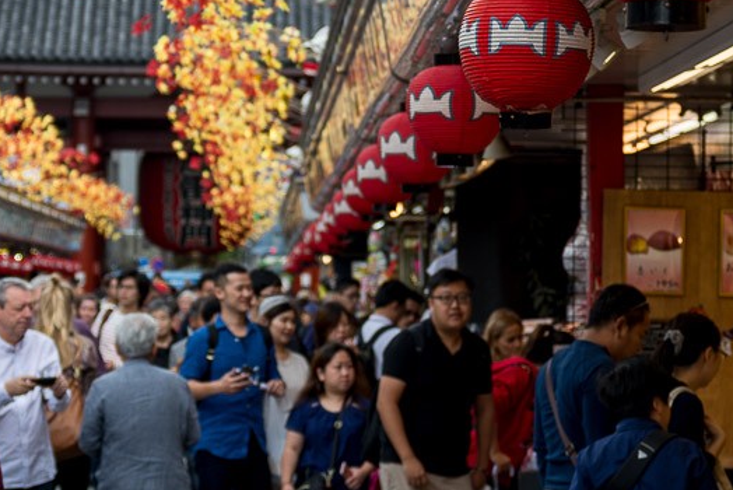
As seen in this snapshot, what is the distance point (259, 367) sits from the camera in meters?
10.6

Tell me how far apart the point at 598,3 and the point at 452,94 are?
3.55ft

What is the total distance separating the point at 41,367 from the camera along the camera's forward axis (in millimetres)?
9255

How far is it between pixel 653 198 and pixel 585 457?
587 centimetres

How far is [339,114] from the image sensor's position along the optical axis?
687 inches

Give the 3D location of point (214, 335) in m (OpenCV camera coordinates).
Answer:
(-0.93, 0.55, 10.51)

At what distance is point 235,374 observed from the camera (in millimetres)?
10276

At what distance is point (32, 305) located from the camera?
367 inches

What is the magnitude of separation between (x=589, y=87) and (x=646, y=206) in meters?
0.96

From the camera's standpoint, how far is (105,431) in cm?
896

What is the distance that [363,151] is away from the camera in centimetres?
1380

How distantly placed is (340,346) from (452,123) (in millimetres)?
2243

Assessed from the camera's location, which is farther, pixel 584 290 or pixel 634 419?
pixel 584 290

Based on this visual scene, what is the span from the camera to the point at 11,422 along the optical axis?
9.06 metres

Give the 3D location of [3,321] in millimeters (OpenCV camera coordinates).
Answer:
(-1903, 399, 9004)

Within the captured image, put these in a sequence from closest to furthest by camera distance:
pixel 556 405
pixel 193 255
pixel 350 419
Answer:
pixel 556 405
pixel 350 419
pixel 193 255

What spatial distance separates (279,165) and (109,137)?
19.5 ft

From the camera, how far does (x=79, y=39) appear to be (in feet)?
132

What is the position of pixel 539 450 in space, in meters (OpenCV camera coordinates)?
(0.82, 0.97, 8.13)

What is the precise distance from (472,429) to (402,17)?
2.54 metres

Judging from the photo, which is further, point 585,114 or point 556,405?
point 585,114

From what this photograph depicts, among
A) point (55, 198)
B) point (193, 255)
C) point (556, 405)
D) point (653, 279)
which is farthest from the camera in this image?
point (193, 255)

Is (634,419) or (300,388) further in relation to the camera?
(300,388)
